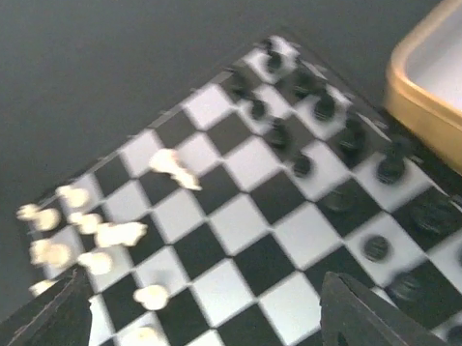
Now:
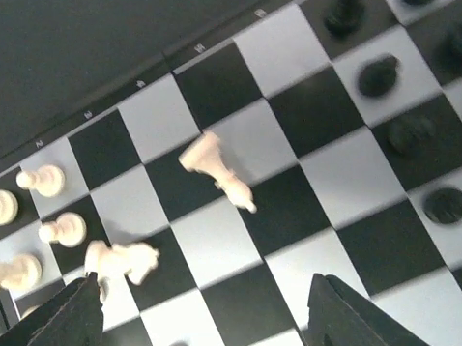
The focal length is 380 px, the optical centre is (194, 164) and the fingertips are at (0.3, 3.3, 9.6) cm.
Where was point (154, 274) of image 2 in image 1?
[143, 241]
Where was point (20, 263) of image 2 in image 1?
[57, 250]
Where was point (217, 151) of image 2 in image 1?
[172, 157]
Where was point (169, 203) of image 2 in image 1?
[150, 196]
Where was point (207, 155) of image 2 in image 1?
[166, 158]
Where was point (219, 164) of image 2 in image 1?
[175, 164]
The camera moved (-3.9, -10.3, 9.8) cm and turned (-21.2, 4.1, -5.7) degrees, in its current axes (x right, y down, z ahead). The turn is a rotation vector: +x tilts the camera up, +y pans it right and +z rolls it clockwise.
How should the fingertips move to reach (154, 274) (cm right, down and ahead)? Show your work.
Match in image 1: (143, 241)
Lens distortion: small
With the camera's turn undone = (143, 241) rotated by (21.2, -4.1, 5.7) degrees = (115, 92)
Shift in y = 92 − 274 = -182 px
Pixels from centre = 92 − 164 = -72 px
Depth = (focal length × move down − pixels from centre × move ahead) ÷ shift = (380 × (-10.3) − (-72) × 9.8) ÷ (-182) = (-3914 − (-705.6)) ÷ (-182) = -3208.4 ÷ (-182) = 17.6 cm
Right of the camera = (x − centre x) × depth ÷ focal length = (154 − 194) × 17.6 ÷ 380 = -1.9 cm
Down from the camera = (y − centre y) × depth ÷ focal length = (274 − 164) × 17.6 ÷ 380 = 5.1 cm
Offset = (right, down, depth) − fingertips = (-1.9, 5.1, 17.6) − (0.3, 3.3, 9.6) = (-2.2, 1.8, 8.0) cm
Would closing now pinch that exact spot? no
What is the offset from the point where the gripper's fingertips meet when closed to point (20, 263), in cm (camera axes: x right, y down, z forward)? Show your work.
Match in image 1: (57, 250)
Lens distortion: small
With the camera's turn undone = (57, 250) rotated by (21.2, -4.1, 5.7) degrees = (25, 92)
Shift in y = 92 − 263 = -171 px
Pixels from centre = 92 − 164 = -72 px
Depth = (focal length × move down − pixels from centre × move ahead) ÷ shift = (380 × (-10.3) − (-72) × 9.8) ÷ (-171) = (-3914 − (-705.6)) ÷ (-171) = -3208.4 ÷ (-171) = 18.8 cm
Right of the camera = (x − centre x) × depth ÷ focal length = (20 − 194) × 18.8 ÷ 380 = -8.6 cm
Down from the camera = (y − centre y) × depth ÷ focal length = (263 − 164) × 18.8 ÷ 380 = 4.9 cm
Offset = (right, down, depth) − fingertips = (-8.6, 4.9, 18.8) − (0.3, 3.3, 9.6) = (-8.9, 1.6, 9.2) cm
Would closing now pinch that exact spot? no
